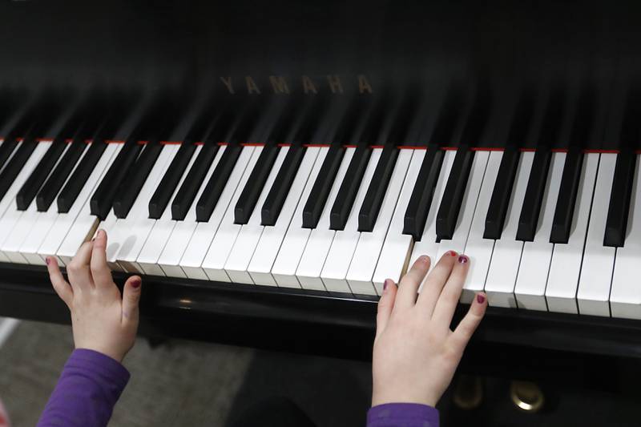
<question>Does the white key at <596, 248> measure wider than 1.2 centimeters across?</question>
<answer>Yes</answer>
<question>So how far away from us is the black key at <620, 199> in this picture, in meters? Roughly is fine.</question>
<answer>0.86 meters</answer>
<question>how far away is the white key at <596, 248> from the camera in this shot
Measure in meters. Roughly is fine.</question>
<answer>0.85 meters</answer>
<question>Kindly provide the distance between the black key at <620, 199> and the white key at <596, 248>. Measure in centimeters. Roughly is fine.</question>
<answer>5 centimeters</answer>
